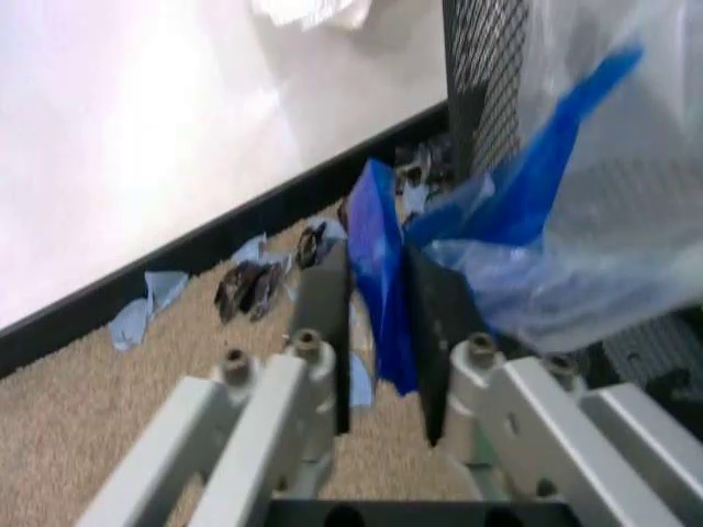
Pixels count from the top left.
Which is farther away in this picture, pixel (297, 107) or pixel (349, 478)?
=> pixel (297, 107)
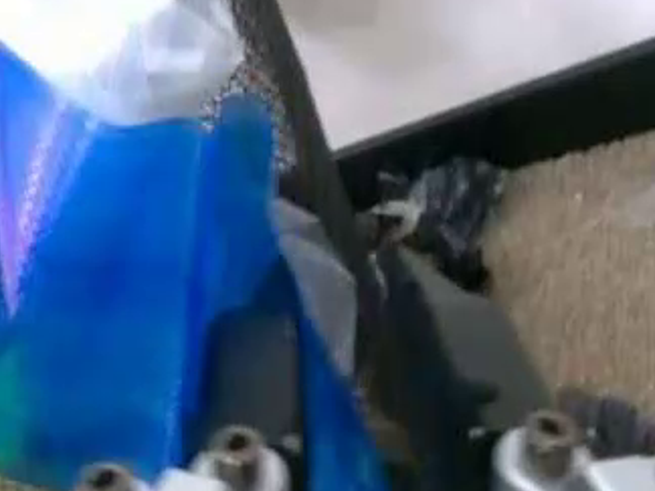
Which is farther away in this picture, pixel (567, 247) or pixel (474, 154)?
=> pixel (474, 154)
